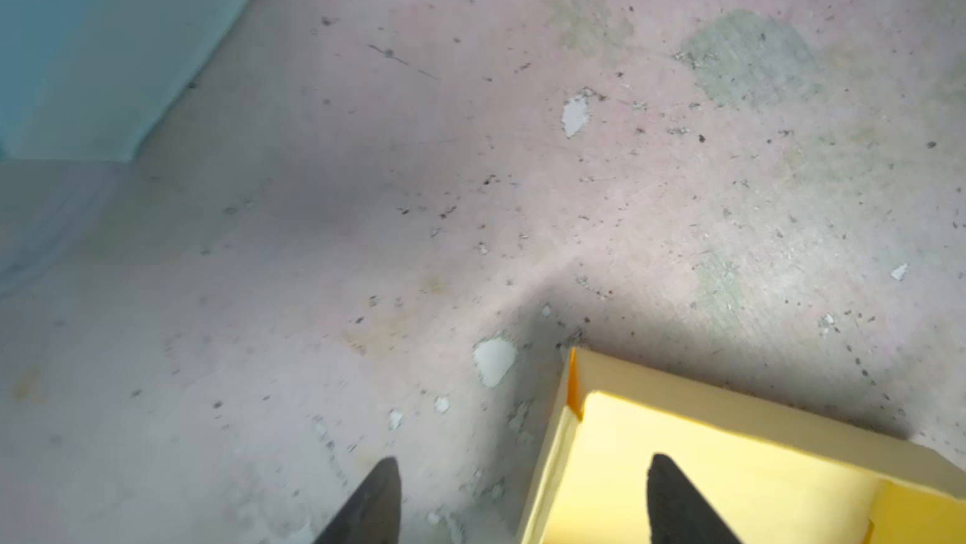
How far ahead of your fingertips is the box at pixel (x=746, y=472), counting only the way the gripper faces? 2.2 in
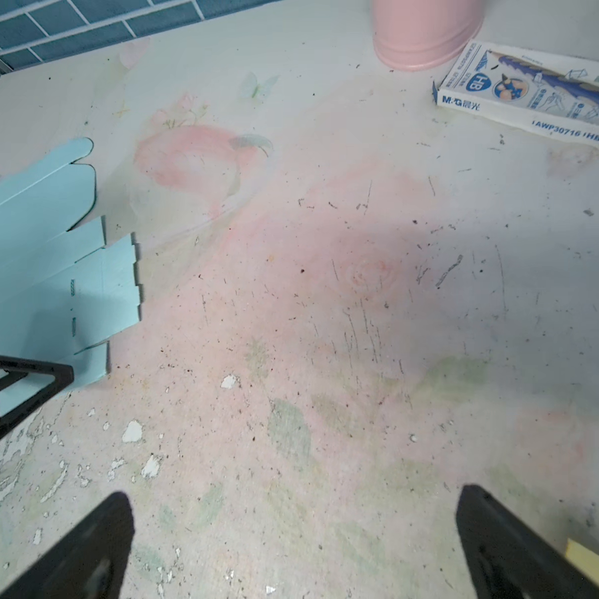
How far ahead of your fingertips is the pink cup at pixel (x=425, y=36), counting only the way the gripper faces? 10.8 in
